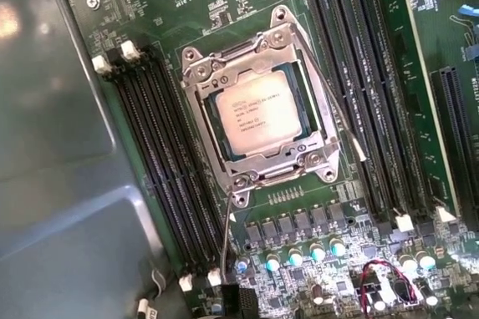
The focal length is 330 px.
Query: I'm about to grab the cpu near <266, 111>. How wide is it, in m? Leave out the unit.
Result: 0.043
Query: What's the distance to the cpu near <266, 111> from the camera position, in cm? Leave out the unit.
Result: 18.7
